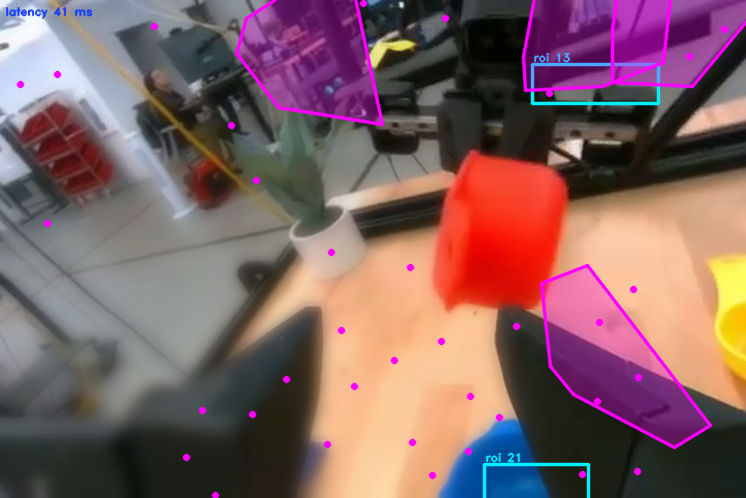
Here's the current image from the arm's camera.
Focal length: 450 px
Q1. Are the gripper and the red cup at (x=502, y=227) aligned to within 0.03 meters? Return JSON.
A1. {"value": false}

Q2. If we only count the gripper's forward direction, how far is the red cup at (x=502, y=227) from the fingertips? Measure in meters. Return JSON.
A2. {"value_m": 0.089}

